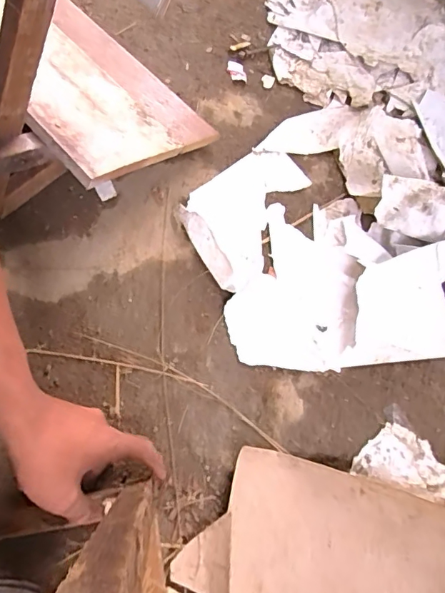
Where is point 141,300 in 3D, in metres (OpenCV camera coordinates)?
(-0.092, -0.001, 0.533)

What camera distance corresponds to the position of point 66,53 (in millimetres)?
520

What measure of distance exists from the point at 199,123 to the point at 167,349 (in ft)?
0.924

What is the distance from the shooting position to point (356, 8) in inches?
27.84

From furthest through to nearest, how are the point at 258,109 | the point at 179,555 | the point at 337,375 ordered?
1. the point at 258,109
2. the point at 337,375
3. the point at 179,555

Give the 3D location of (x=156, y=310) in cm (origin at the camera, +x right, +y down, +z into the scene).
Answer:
(-7.5, 1.0, 53.2)

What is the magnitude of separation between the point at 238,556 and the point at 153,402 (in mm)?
151

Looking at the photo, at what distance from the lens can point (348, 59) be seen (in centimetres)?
67.1

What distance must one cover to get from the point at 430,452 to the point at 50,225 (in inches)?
18.70

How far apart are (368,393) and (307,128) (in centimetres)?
34.6

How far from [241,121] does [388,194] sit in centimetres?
21.9

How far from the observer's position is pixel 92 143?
1.465ft

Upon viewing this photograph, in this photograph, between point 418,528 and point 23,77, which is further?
point 418,528

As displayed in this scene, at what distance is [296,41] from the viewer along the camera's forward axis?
2.205 feet

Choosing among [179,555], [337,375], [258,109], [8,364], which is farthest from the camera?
[258,109]

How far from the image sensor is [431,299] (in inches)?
21.75

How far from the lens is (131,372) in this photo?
20.12 inches

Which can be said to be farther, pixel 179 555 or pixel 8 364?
pixel 179 555

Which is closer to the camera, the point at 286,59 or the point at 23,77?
the point at 23,77

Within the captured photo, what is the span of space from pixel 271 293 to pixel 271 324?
3.5 centimetres

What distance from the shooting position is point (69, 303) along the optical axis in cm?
52.0

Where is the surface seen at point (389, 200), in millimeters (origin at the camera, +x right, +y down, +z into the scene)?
(193, -116, 547)

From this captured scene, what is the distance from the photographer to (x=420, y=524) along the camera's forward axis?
1.638ft
